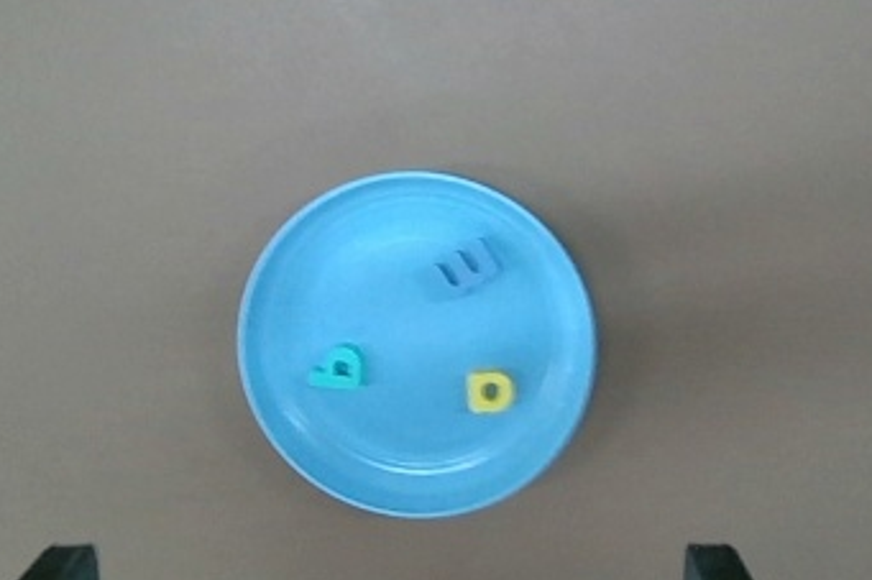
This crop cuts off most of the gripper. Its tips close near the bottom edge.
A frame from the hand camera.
Question: Check whether the blue plate at 418,346 sits less than 0.9 m away from the jaw tips. Format: JSON
Answer: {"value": true}

